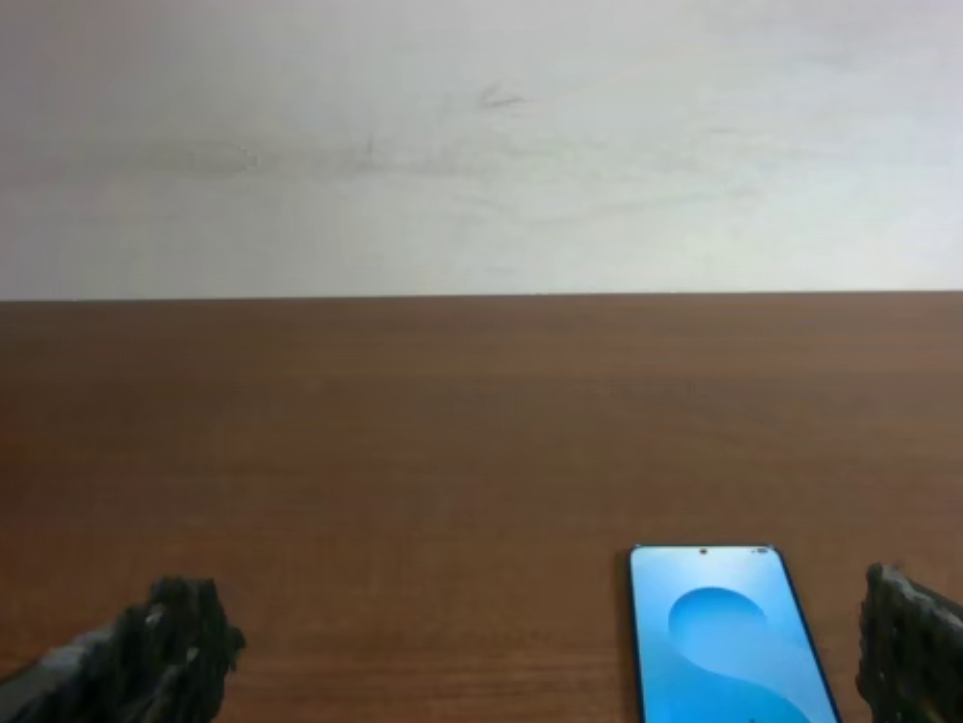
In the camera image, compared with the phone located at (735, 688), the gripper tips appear higher.
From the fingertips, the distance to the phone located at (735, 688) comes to 8.1 inches.
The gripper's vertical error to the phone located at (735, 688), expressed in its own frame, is 6.1 inches down.
